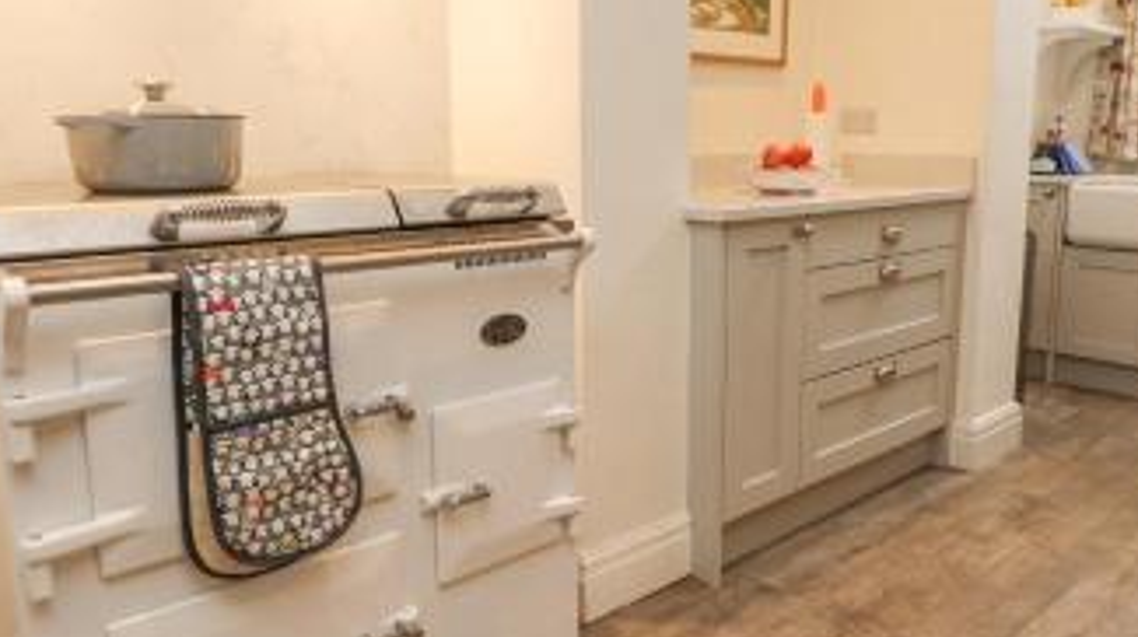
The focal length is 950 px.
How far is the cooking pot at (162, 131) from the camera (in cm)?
138.6
